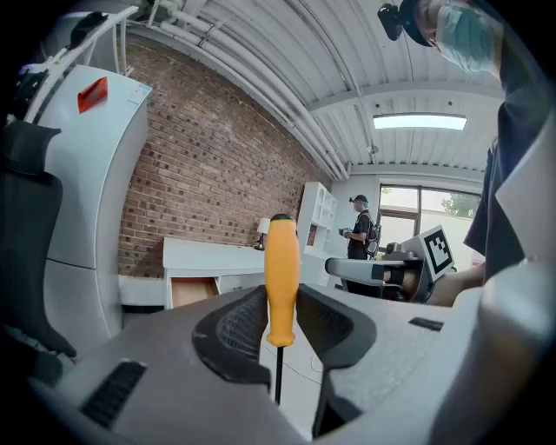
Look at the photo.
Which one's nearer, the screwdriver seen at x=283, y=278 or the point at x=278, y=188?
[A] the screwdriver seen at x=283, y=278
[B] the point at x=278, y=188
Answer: A
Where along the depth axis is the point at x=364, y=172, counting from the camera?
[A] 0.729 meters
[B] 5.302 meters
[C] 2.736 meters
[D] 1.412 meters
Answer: C
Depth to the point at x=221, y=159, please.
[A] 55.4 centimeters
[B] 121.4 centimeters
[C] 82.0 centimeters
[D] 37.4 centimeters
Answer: B
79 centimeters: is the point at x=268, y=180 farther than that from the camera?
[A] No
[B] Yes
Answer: B
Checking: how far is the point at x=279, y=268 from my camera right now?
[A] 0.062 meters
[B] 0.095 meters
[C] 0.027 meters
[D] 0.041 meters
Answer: B
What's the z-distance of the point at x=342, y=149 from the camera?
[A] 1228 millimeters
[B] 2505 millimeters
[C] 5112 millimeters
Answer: B
